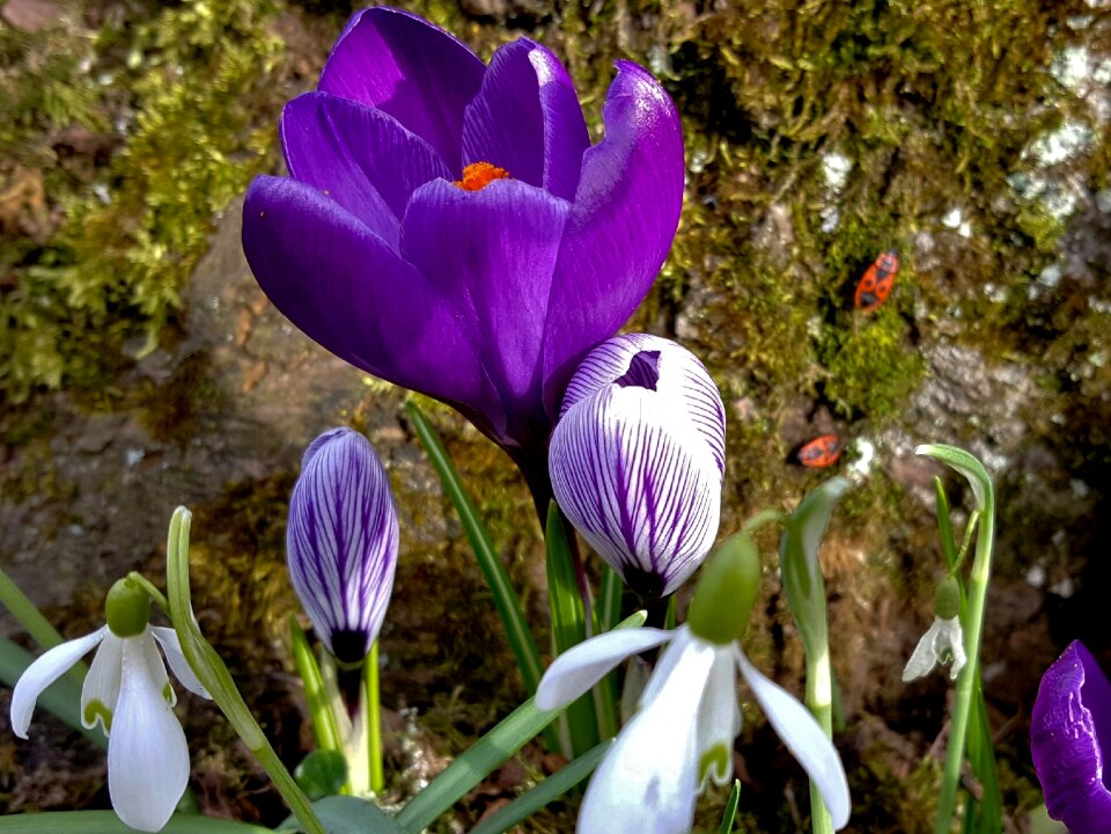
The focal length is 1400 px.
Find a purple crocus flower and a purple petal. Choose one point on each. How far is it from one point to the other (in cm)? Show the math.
Purple crocus flower: at (465, 219), depth ≈ 14.5 cm
Purple petal: at (617, 221), depth ≈ 14.9 cm
Offset across the image ≈ 1.6 cm
Depth offset = 14.9 - 14.5 = 0.4 cm
Total distance = √(offset across the image² + depth offset²) = √(1.6² + 0.4²) = 1.6 cm
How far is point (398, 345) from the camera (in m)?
0.15
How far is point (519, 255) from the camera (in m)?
0.15
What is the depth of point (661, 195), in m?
0.15
